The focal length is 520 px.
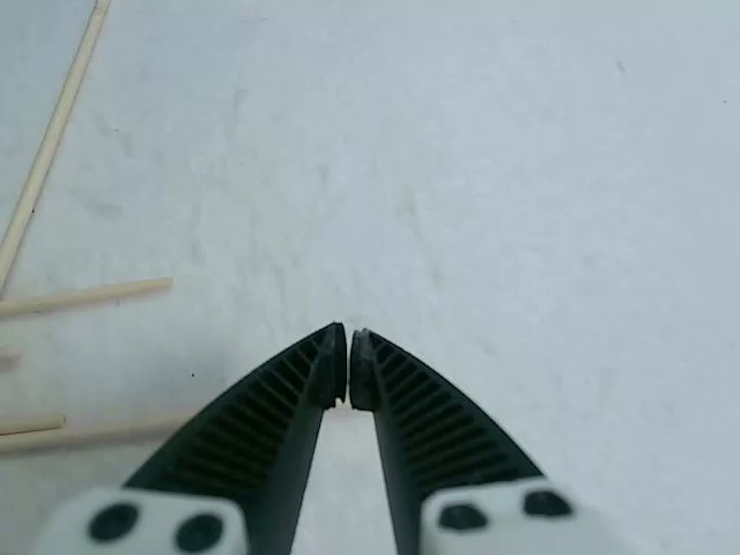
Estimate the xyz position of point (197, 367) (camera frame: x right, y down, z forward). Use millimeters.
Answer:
(-68, 33, 194)

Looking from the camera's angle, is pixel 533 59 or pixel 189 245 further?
pixel 533 59

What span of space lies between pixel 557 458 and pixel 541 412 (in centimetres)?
1.7

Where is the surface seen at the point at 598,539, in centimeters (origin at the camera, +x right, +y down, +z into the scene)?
(3.0, 3.6, 7.3)

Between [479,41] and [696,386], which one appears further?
[479,41]

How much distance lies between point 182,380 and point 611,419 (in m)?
0.161

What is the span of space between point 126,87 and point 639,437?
26.6 cm

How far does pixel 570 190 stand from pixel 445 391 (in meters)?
0.163

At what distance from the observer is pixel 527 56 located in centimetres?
27.2

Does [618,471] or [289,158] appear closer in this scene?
[618,471]

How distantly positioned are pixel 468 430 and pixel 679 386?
149mm

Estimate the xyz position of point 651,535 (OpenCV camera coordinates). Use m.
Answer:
(0.095, 0.091, 0.184)

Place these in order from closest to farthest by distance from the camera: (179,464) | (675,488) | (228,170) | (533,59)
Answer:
(179,464), (675,488), (228,170), (533,59)

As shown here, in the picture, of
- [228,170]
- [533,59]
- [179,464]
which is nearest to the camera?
[179,464]

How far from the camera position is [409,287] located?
0.704 ft

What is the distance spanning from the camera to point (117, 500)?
7.7 centimetres

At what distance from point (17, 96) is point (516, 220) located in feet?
0.762

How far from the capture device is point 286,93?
0.250m

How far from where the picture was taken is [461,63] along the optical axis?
26.7 centimetres

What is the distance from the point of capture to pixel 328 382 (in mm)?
125

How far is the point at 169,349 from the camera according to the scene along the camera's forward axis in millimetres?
196

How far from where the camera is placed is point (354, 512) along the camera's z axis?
0.587 ft

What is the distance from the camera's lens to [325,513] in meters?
0.178
